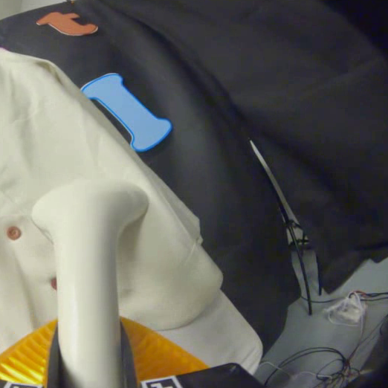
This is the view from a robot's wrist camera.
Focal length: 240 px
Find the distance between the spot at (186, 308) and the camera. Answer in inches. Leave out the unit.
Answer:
8.3
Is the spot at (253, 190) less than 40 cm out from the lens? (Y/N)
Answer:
N.
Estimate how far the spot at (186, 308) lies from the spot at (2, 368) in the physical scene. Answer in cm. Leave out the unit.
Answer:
17.8
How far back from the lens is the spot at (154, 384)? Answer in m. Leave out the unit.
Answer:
0.059
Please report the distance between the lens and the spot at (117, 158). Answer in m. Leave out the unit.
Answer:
0.232
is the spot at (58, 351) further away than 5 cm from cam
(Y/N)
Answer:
Y.
